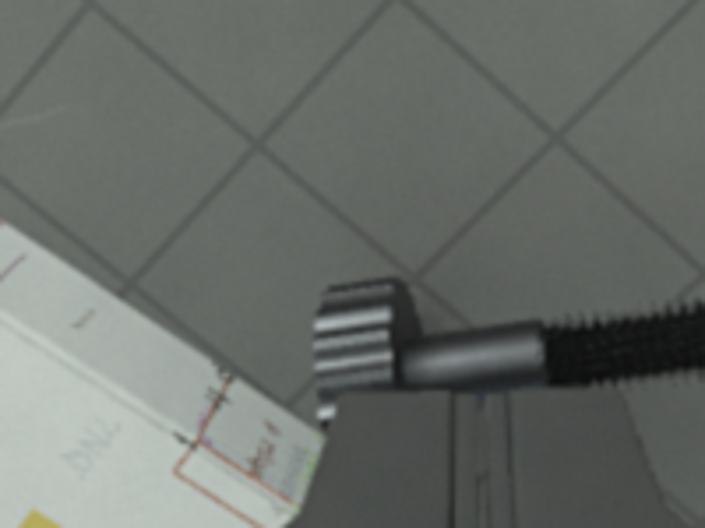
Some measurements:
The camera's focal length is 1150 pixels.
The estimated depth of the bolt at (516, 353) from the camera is 13 centimeters.
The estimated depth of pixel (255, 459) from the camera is 14 centimeters.
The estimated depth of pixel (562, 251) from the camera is 14 centimeters.
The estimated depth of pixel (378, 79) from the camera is 13 centimeters.
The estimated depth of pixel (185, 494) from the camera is 14 centimeters.
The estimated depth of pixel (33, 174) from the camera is 14 centimeters.
